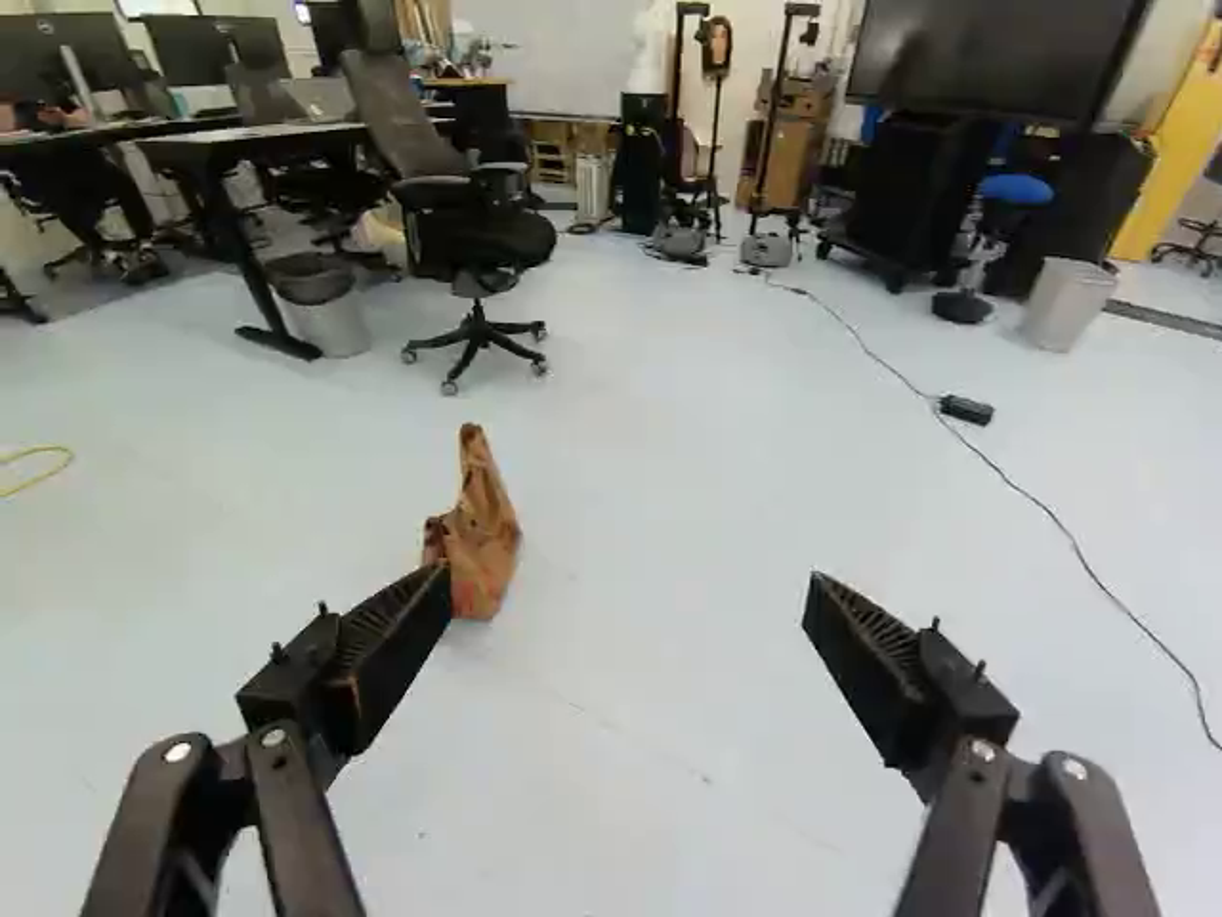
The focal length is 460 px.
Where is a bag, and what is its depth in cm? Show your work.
Pixel: (480, 537)
Opposite edges: (458, 618), (487, 439)
Apparent size = sqrt((487 - 458)**2 + (618 - 439)**2) = 181 px
Actual size ~ 44.5 cm
Depth = focal length * actual size / apparent size = 460 * 44.5 / 181 = 113.1 cm
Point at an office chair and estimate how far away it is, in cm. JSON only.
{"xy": [474, 237], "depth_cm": 164.3}
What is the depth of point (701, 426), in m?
1.767
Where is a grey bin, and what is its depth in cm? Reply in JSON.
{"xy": [321, 308], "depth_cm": 196.8}
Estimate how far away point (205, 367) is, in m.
2.061
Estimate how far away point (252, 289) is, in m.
1.892
